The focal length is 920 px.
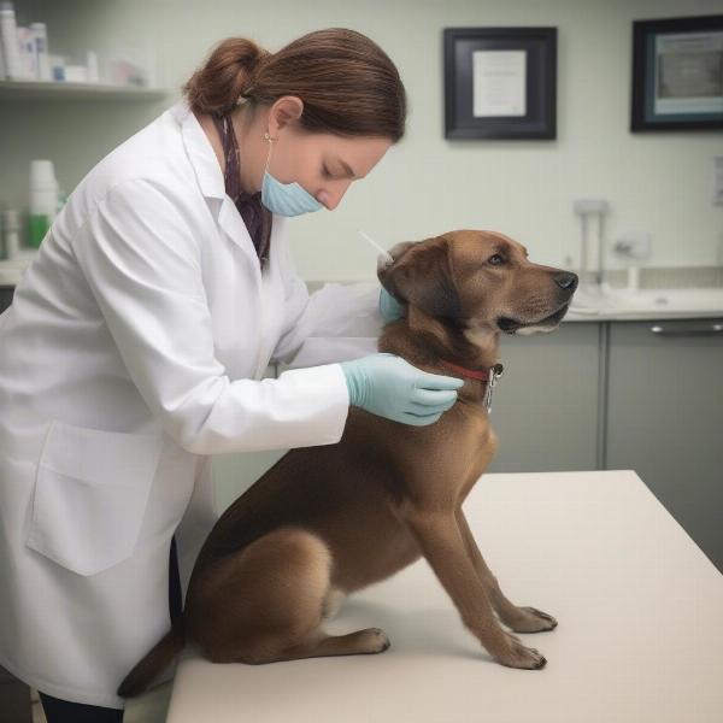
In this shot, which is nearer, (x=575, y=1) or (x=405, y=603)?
(x=405, y=603)

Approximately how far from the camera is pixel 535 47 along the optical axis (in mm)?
3209

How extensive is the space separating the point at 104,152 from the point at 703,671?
2761 millimetres

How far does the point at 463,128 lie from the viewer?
10.7 feet

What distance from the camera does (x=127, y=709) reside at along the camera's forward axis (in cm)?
121

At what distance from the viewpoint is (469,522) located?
1.53 meters

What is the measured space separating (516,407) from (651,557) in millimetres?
1620

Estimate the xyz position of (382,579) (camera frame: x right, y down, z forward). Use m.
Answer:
(0.03, 0.31, 1.31)

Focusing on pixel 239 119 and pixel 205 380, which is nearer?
pixel 205 380

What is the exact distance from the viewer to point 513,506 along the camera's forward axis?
1570 millimetres

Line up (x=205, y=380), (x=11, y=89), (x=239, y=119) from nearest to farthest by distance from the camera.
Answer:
(x=205, y=380), (x=239, y=119), (x=11, y=89)

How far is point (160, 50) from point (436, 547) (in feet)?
8.34

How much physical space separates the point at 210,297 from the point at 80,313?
0.56ft

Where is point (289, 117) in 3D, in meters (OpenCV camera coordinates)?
(-0.09, -0.32, 1.20)

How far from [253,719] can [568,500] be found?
738mm

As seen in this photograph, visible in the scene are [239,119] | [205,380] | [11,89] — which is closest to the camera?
[205,380]

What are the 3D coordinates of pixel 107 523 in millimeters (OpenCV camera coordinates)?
(-330, 211, 1204)

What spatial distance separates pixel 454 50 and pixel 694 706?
264 centimetres

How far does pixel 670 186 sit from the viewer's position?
3.35 metres

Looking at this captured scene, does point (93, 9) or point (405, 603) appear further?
point (93, 9)

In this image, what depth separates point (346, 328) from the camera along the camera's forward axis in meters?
1.51

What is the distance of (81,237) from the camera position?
1.14m

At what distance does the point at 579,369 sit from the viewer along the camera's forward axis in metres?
2.91
